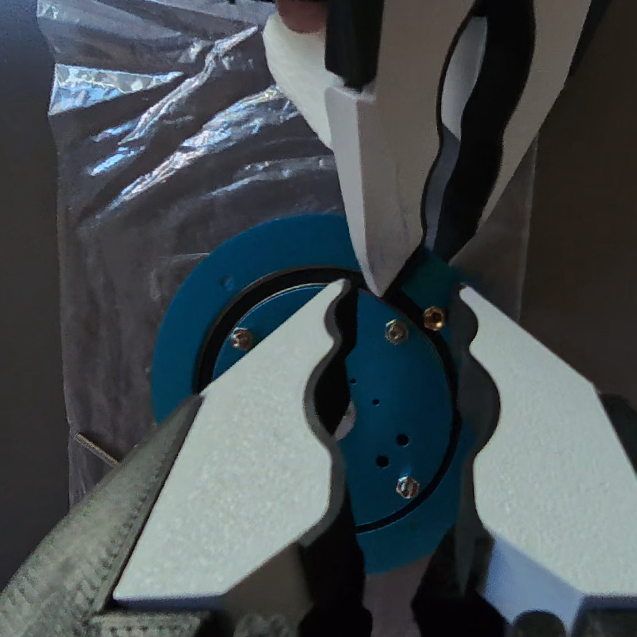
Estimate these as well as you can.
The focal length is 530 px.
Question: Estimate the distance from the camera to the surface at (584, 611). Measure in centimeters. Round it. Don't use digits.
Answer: six centimetres

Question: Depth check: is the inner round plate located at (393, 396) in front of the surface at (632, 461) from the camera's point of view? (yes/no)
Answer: no

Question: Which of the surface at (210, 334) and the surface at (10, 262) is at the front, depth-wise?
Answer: the surface at (210, 334)

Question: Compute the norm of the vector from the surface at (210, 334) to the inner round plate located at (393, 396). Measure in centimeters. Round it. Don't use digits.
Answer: six centimetres

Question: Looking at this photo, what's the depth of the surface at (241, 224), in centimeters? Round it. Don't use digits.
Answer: twenty centimetres

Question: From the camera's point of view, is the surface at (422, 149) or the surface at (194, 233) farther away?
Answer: the surface at (194, 233)

